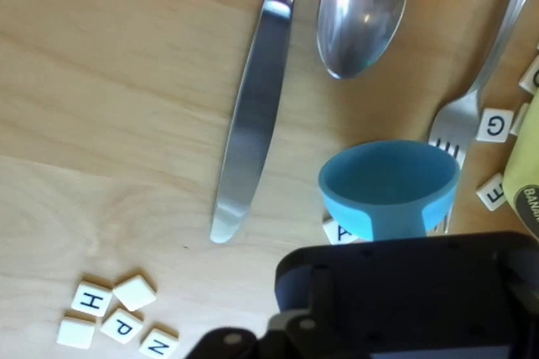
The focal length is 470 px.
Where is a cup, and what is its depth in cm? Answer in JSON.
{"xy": [388, 175], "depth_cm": 22.8}
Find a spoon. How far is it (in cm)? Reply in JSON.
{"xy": [357, 35], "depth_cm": 22.4}
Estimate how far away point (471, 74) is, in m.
0.264
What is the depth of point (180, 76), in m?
0.238
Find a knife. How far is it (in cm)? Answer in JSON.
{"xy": [253, 129], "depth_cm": 25.3}
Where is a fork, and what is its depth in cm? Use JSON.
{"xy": [457, 120], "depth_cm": 27.0}
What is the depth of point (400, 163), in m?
0.235
